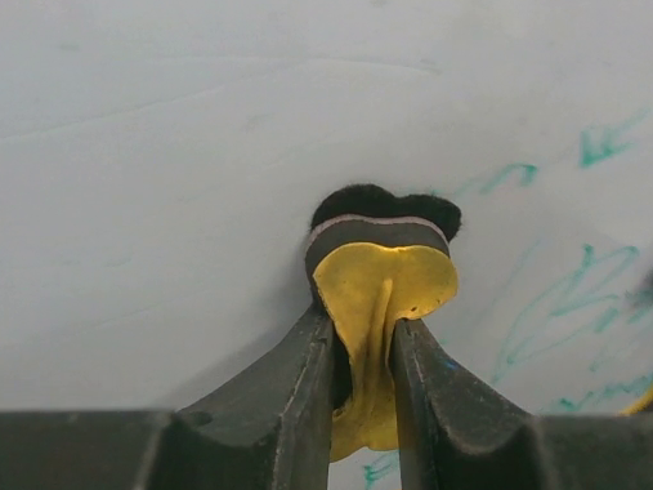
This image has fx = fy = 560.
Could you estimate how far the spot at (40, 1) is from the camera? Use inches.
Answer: Somewhere near 3.6 inches.
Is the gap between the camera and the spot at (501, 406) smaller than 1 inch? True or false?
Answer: False.
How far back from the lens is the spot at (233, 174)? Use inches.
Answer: Around 4.7 inches.
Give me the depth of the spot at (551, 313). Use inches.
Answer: 7.4 inches or so.
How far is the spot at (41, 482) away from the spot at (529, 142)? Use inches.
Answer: About 5.0 inches, straight-line.
